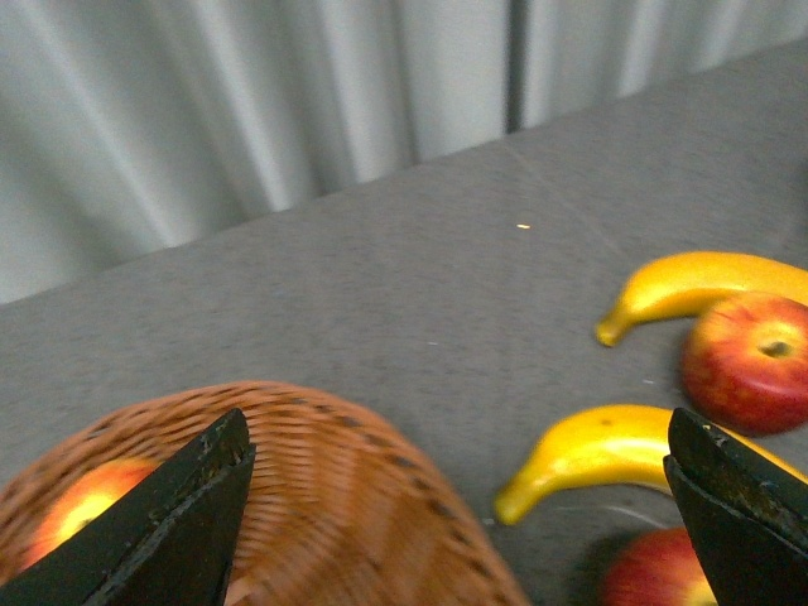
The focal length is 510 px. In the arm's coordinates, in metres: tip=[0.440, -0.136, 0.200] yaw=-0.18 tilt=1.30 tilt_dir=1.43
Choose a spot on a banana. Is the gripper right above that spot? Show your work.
Banana: at (679, 284)
Where the gripper would land: (464, 586)
Offset right in the picture ≈ 0.145 m
Offset up in the picture ≈ 0.176 m
Picture right, in the arm's axes = (cos(yaw), sin(yaw)) = (cos(-0.18), sin(-0.18)) = (0.984, -0.179)
Picture up, in the arm's axes = (-sin(yaw), cos(yaw)) = (0.179, 0.984)
Move = offset right * picture right + offset up * picture up = 0.145 * (0.984, -0.179) + 0.176 * (0.179, 0.984) = (0.174, 0.147) m
Target = tip + move = (0.440, -0.136) + (0.174, 0.147) = (0.614, 0.011) m
Length of the move = sqrt(0.174^2 + 0.147^2) = 0.228 m
Lined up (within 0.02 m)? 0.228 >= 0.02, so no
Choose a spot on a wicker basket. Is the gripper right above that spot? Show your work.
Wicker basket: at (355, 520)
Where the gripper would land: (464, 586)
Offset right in the picture ≈ -0.051 m
Offset up in the picture ≈ 0.041 m
Picture right, in the arm's axes = (cos(yaw), sin(yaw)) = (cos(-0.18), sin(-0.18)) = (0.984, -0.179)
Picture up, in the arm's axes = (-sin(yaw), cos(yaw)) = (0.179, 0.984)
Move = offset right * picture right + offset up * picture up = -0.051 * (0.984, -0.179) + 0.041 * (0.179, 0.984) = (-0.043, 0.049) m
Target = tip + move = (0.440, -0.136) + (-0.043, 0.049) = (0.397, -0.087) m
Length of the move = sqrt((-0.043)^2 + 0.049^2) = 0.065 m
Lined up (within 0.02 m)? 0.065 >= 0.02, so no
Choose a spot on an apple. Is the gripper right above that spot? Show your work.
Apple: at (745, 352)
Where the gripper would land: (464, 586)
Offset right in the picture ≈ 0.144 m
Offset up in the picture ≈ 0.101 m
Picture right, in the arm's axes = (cos(yaw), sin(yaw)) = (cos(-0.18), sin(-0.18)) = (0.984, -0.179)
Picture up, in the arm's axes = (-sin(yaw), cos(yaw)) = (0.179, 0.984)
Move = offset right * picture right + offset up * picture up = 0.144 * (0.984, -0.179) + 0.101 * (0.179, 0.984) = (0.160, 0.074) m
Target = tip + move = (0.440, -0.136) + (0.160, 0.074) = (0.600, -0.062) m
Length of the move = sqrt(0.160^2 + 0.074^2) = 0.176 m
Lined up (within 0.02 m)? 0.176 >= 0.02, so no
